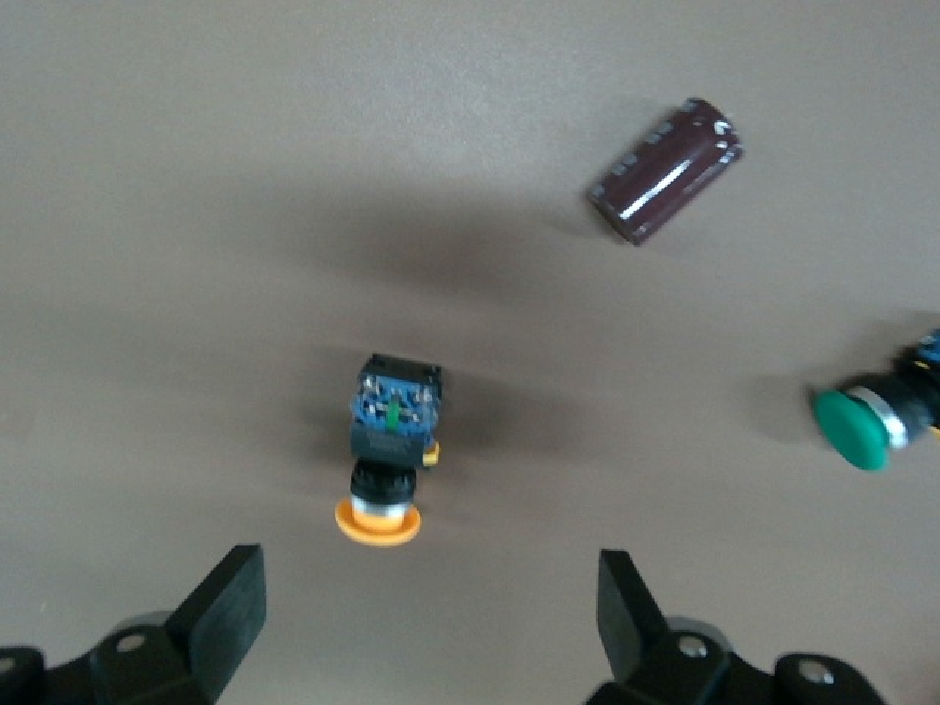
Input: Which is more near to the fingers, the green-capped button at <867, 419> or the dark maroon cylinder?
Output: The dark maroon cylinder
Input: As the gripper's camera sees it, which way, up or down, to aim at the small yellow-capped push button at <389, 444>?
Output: Up
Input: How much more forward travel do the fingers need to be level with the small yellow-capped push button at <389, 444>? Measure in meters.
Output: Roughly 0.079 m
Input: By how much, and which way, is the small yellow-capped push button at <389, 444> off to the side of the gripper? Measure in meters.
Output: 0.024 m left
